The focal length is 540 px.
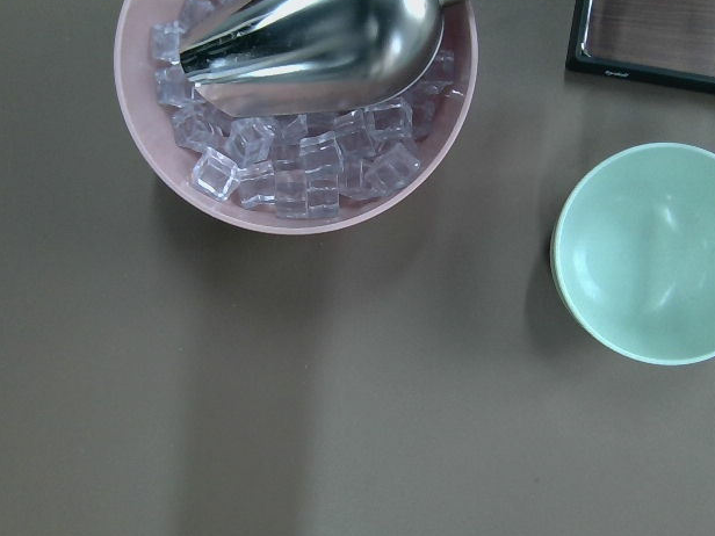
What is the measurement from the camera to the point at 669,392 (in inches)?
14.86

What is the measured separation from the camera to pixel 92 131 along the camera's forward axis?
39.2cm

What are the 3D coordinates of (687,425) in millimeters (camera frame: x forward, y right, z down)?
(376, 231, 110)

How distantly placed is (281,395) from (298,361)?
27mm

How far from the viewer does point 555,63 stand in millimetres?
390

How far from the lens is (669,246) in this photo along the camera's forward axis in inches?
14.72

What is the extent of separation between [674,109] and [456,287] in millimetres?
203

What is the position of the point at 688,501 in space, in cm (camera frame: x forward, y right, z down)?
(37.3, 23.1, 16.3)

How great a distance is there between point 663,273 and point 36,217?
449 millimetres

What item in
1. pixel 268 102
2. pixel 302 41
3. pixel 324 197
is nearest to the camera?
pixel 302 41

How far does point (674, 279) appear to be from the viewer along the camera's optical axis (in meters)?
0.371

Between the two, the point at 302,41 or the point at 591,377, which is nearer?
the point at 302,41

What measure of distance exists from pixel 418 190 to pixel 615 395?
20.0 centimetres

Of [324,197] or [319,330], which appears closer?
[324,197]

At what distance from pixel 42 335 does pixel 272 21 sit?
275mm

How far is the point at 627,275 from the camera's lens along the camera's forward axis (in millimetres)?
376

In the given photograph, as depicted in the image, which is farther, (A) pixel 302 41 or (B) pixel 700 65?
(B) pixel 700 65

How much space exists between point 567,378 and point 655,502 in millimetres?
105

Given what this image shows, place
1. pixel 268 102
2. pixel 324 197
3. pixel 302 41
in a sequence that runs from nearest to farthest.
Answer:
pixel 302 41 → pixel 268 102 → pixel 324 197

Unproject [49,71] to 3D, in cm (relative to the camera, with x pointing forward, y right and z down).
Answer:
(39.5, -22.8, -14.6)

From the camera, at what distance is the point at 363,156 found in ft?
1.072

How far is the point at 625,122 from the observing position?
0.387 metres

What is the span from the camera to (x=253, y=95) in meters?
0.310
